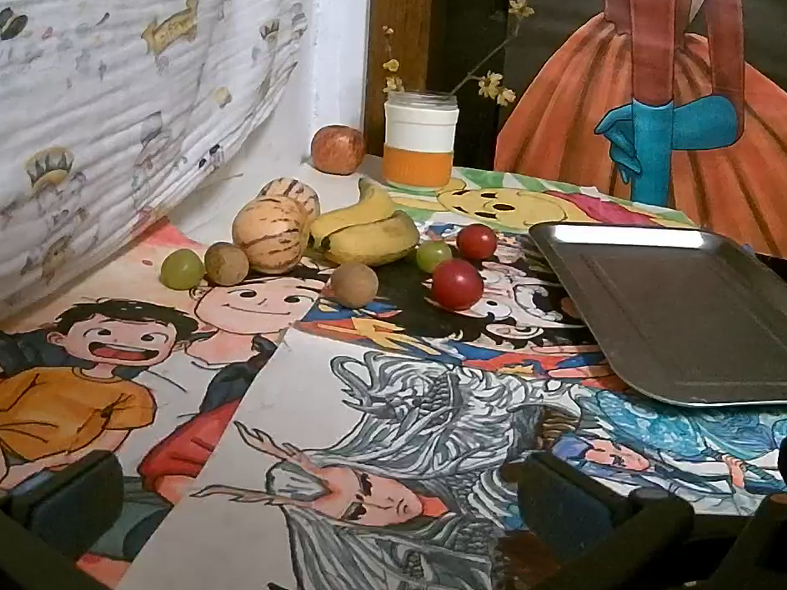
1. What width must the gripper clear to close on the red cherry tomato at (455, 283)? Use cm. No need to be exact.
~3 centimeters
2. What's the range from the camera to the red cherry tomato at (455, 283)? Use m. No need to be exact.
~0.37 meters
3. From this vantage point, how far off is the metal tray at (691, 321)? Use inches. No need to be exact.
~15 inches
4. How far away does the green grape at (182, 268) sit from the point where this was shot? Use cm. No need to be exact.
~37 centimeters
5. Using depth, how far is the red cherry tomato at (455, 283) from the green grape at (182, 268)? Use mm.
~167 millimeters
